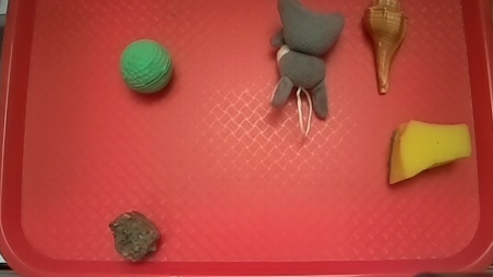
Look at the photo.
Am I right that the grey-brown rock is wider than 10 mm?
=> Yes.
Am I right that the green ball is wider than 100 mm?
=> No.
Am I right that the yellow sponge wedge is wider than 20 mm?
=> Yes.
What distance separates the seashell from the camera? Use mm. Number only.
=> 292
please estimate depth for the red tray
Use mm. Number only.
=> 282
